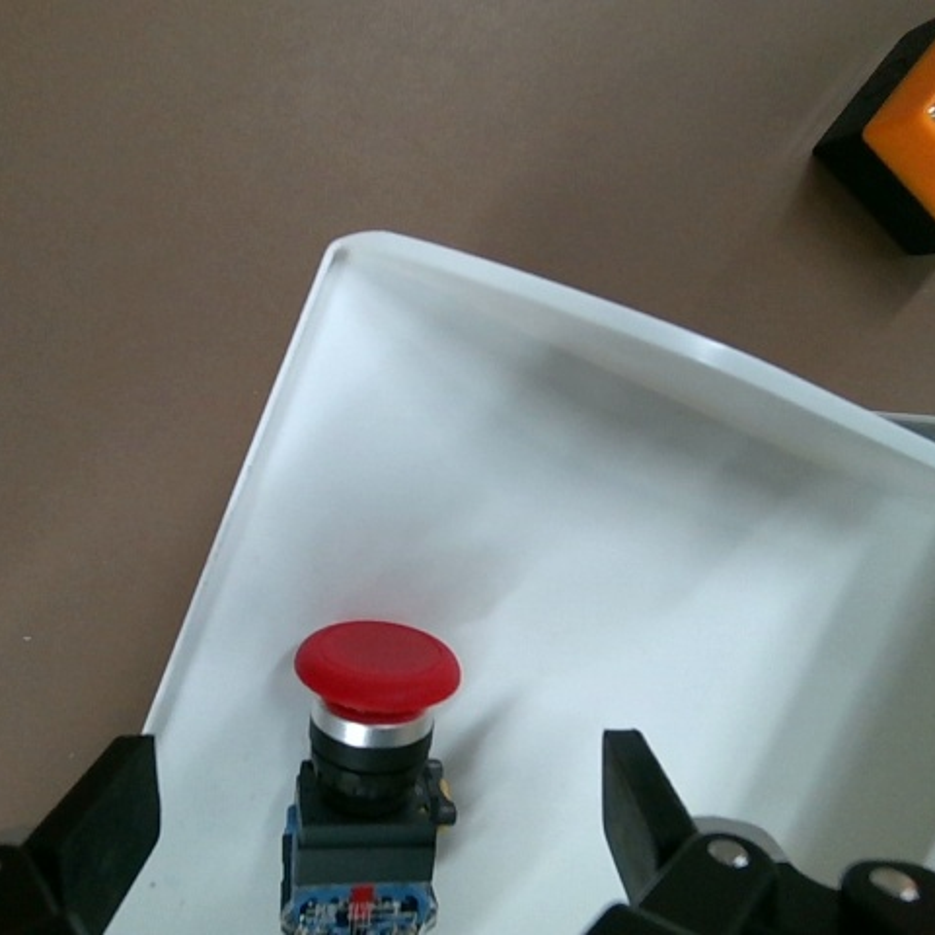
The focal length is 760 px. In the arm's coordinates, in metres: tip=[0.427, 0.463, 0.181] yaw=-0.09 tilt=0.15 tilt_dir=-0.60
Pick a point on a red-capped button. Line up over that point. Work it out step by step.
Red-capped button: at (378, 671)
Where the gripper would land: (379, 744)
Gap right in the picture ≈ 0.001 m
Gap up in the picture ≈ 0.015 m
Picture right, in the arm's axes = (cos(yaw), sin(yaw)) = (cos(-0.09), sin(-0.09)) = (0.996, -0.090)
Picture up, in the arm's axes = (-sin(yaw), cos(yaw)) = (0.090, 0.996)
Move = gap right · picture right + gap up · picture up = 0.001 · (0.996, -0.090) + 0.015 · (0.090, 0.996) = (0.002, 0.015) m
Target = tip + move = (0.427, 0.463) + (0.002, 0.015) = (0.429, 0.478) m
Length of the move = √(0.002² + 0.015²) = 0.015 m
Lined up already (within 0.02 m)? 0.015 < 0.02, so yes
